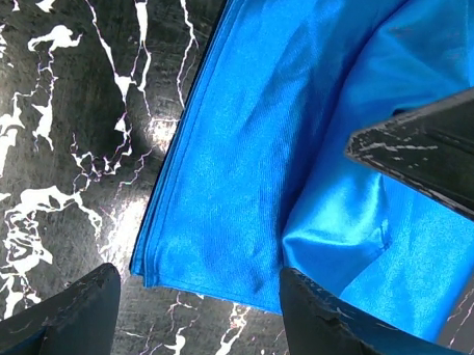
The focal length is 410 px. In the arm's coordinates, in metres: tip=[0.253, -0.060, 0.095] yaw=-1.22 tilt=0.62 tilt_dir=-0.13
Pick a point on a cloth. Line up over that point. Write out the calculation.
Cloth: at (317, 53)
Going straight down, the gripper lands at: (156, 211)
Error right in the image ~ 0.092 m
Error up in the image ~ 0.085 m
Image right, in the arm's axes = (cos(yaw), sin(yaw)) = (cos(-1.22), sin(-1.22)) = (0.344, -0.939)
Image up, in the arm's axes = (-sin(yaw), cos(yaw)) = (0.939, 0.344)
Move = error right * image right + error up * image up = 0.092 * (0.344, -0.939) + 0.085 * (0.939, 0.344) = (0.111, -0.057) m
Goal = tip + move = (0.253, -0.060) + (0.111, -0.057) = (0.364, -0.117) m
Length of the move = sqrt(0.111**2 + (-0.057)**2) = 0.125 m
Already lined up (within 0.02 m)? 0.125 >= 0.02, so no
